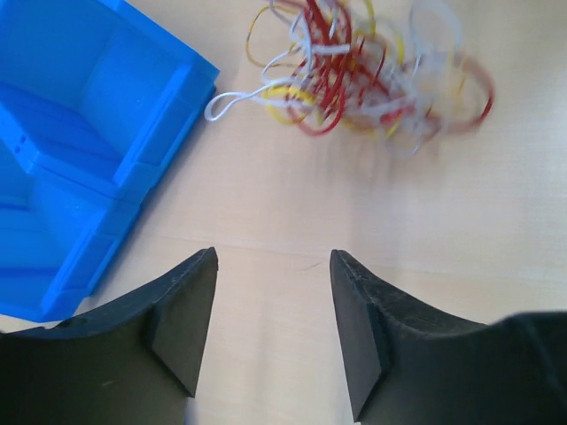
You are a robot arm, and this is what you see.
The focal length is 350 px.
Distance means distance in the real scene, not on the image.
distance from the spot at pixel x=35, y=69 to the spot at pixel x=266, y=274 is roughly 374 millimeters
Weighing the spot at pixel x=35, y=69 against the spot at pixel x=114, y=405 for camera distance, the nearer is the spot at pixel x=114, y=405.
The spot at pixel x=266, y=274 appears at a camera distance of 295 millimeters.
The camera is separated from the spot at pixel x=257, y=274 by 299 millimeters.
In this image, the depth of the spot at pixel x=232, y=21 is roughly 356 millimeters.
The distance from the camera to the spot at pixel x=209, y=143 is 346 millimeters.
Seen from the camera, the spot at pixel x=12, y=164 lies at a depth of 445 millimeters.
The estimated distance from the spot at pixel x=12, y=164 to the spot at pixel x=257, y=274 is 380 millimeters.
